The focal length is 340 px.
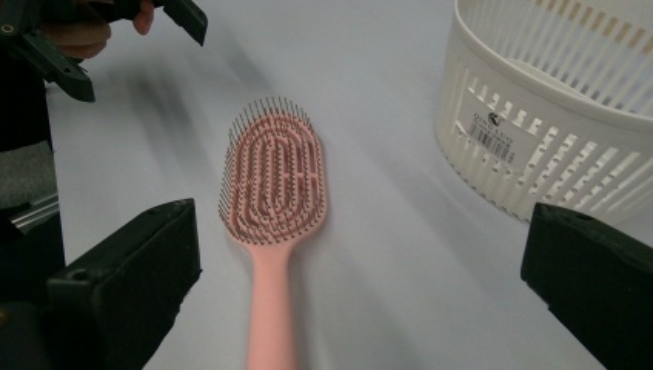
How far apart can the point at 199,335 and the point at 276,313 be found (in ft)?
0.18

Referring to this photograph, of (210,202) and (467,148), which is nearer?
(467,148)

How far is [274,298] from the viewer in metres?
0.18

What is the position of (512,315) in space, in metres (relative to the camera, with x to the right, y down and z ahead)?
(0.104, 0.073, 0.186)

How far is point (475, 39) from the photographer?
0.17 m

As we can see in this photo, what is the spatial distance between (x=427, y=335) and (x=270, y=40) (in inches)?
13.12

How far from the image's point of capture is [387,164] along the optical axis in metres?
0.26

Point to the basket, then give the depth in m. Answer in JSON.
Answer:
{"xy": [555, 99], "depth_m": 0.145}

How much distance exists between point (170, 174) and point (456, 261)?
0.739ft

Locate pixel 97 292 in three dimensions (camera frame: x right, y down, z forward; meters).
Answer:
(-0.038, 0.018, 0.055)

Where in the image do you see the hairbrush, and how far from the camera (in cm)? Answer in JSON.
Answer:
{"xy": [274, 181], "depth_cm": 24.2}

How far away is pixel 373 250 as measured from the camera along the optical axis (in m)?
0.22

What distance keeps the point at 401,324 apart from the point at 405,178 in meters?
0.10

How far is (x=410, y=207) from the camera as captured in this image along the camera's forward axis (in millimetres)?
233

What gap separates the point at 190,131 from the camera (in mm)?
301

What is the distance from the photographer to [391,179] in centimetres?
24.8

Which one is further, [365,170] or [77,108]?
[77,108]

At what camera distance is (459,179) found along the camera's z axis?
24.2 cm

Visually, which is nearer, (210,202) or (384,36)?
(210,202)
